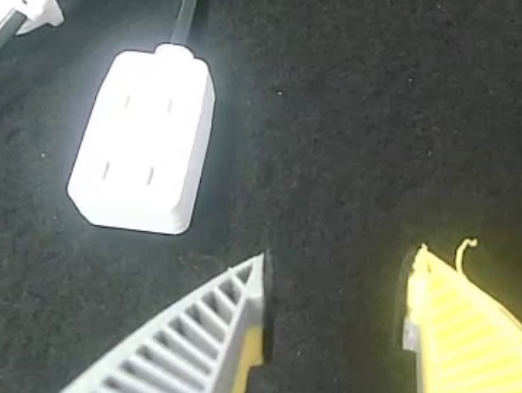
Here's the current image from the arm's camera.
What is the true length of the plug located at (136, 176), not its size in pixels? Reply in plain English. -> About 5.6 cm.
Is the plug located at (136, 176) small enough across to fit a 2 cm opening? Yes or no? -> No.
